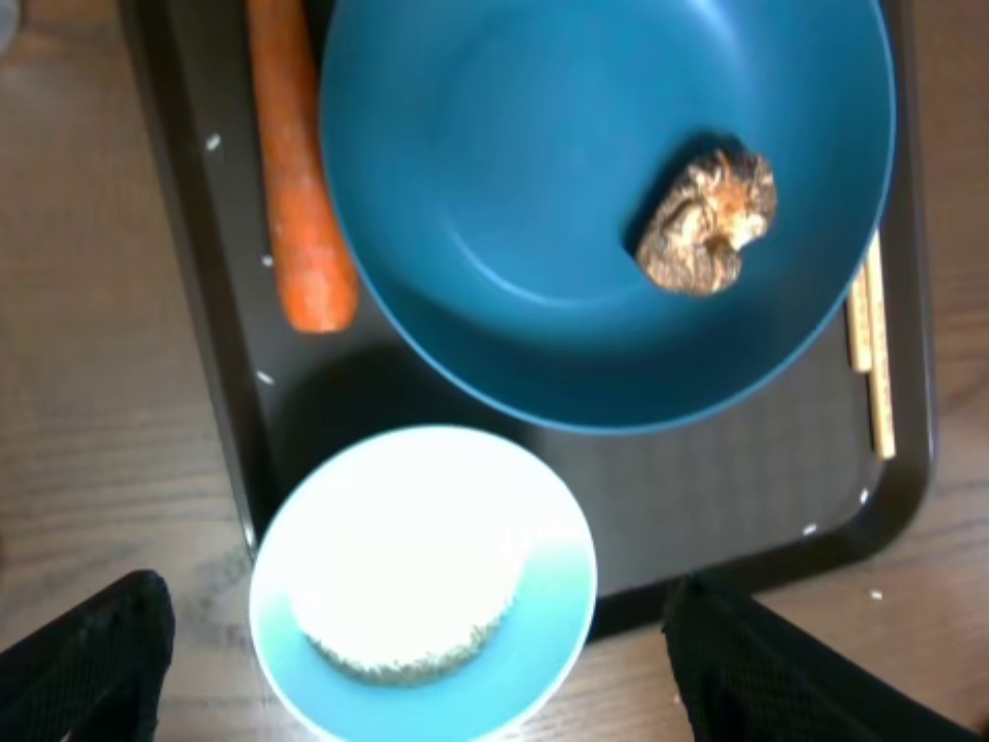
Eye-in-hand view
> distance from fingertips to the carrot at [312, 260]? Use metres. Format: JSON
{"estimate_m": 0.152}
